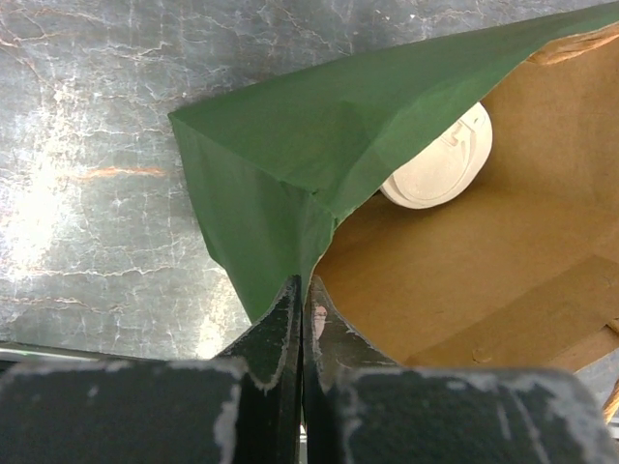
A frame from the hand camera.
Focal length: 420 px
depth of the spot at [339, 364]
Options: 5 cm | 8 cm | 11 cm | 15 cm
8 cm
What's the distance from my viewpoint to the spot at [164, 178]?
Options: 34 cm | 18 cm | 66 cm
34 cm
How far off is the spot at [8, 224] from whoever took this picture?
Options: 16 cm | 31 cm
31 cm
How far does the camera sit from the spot at [20, 90]?
Options: 112 cm | 29 cm | 57 cm
29 cm
i need the depth for the spot at [598, 43]
Options: 10 cm | 5 cm | 21 cm
21 cm
Between the spot at [171, 194] and the spot at [534, 74], which is at greater depth?
Options: the spot at [534, 74] | the spot at [171, 194]
the spot at [171, 194]
Any idea how far the spot at [8, 224] is from the spot at [339, 364]?
Options: 68 cm | 16 cm | 33 cm
33 cm
